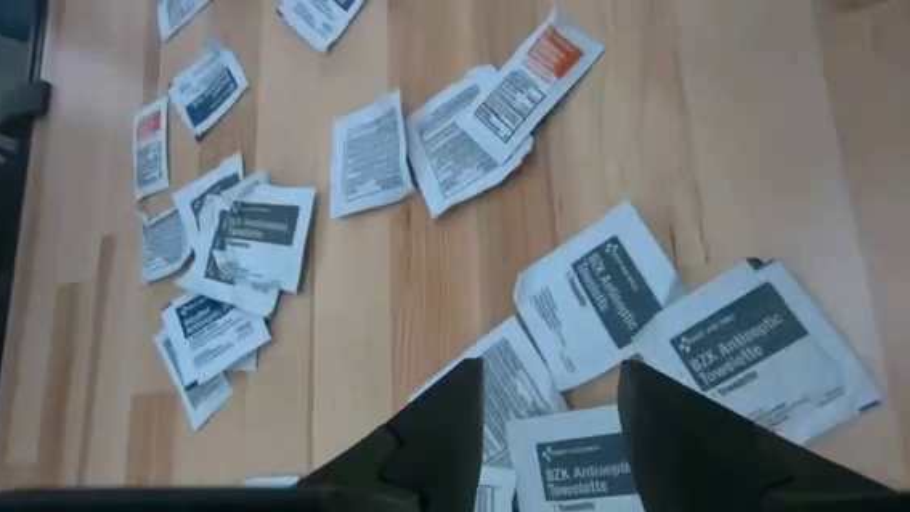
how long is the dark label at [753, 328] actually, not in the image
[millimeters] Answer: 36
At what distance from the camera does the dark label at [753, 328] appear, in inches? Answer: 6.5
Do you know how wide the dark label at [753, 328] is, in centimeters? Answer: 2.0
